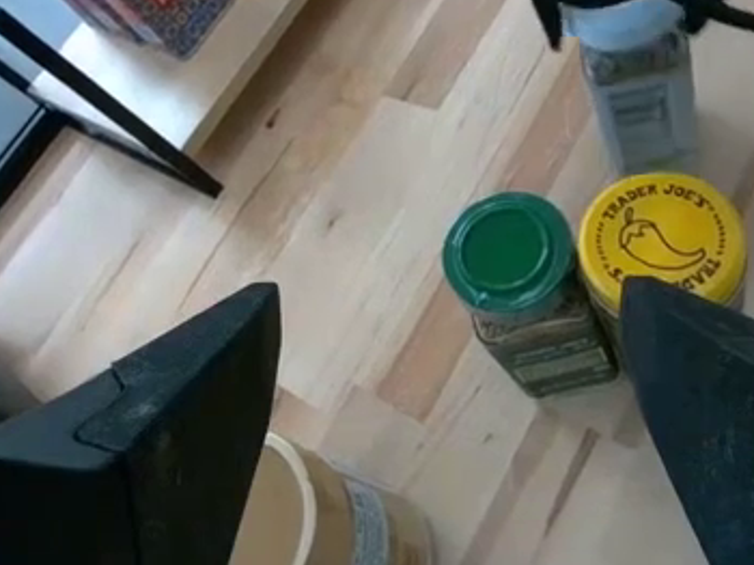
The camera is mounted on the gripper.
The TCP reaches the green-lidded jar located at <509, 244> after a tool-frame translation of 1.3 inches right, 1.7 inches down and 4.6 inches forward.
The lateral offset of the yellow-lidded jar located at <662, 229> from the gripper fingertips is 3.0 inches right.
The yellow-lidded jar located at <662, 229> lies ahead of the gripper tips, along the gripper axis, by 4.0 inches.
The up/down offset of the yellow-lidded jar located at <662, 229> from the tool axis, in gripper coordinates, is 1.2 inches down.
